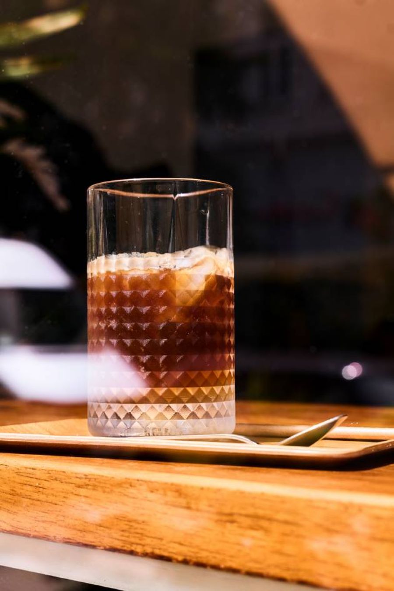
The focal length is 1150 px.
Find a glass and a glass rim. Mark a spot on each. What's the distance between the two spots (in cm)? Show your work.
Glass: at (160, 308), depth ~ 60.3 cm
Glass rim: at (159, 179), depth ~ 61.3 cm
Difference across the image ~ 6.9 cm
Depth difference = 61.3 - 60.3 = 1.0 cm
Total distance = sqrt(difference across the image**2 + depth difference**2) = sqrt(6.9**2 + 1.0**2) = 7.0 cm
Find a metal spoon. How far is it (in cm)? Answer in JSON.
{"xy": [294, 439], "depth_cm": 53.6}
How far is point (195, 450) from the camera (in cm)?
50.7
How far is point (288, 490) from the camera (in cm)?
45.1
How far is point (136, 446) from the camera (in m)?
0.519
